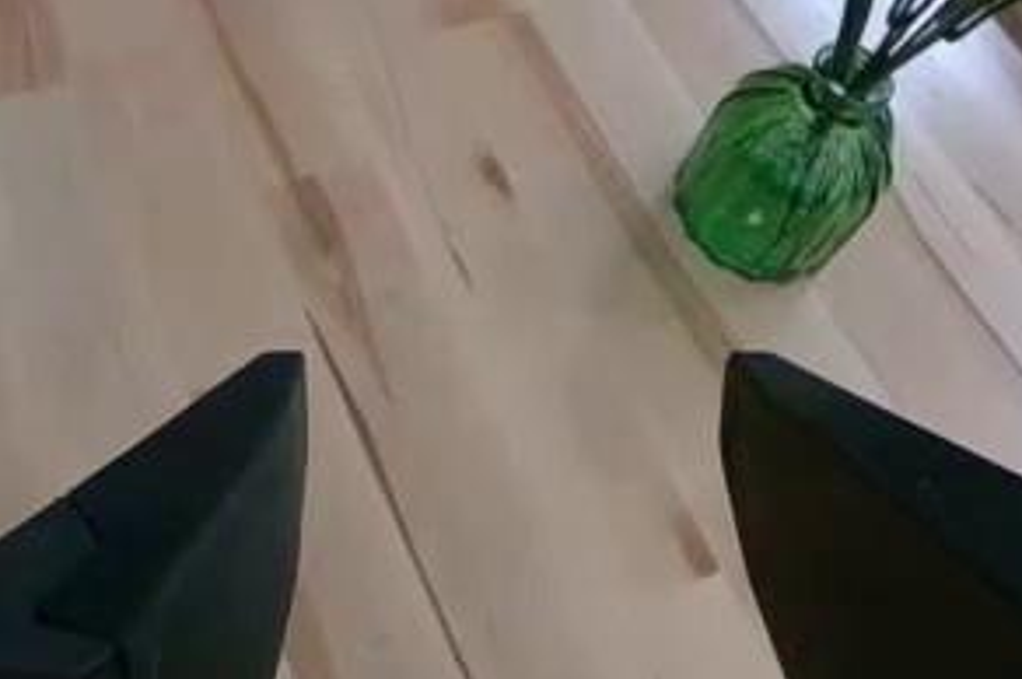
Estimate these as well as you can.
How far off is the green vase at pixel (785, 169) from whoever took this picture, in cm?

roughly 37.3 centimeters

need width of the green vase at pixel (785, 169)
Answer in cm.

roughly 6.1 centimeters

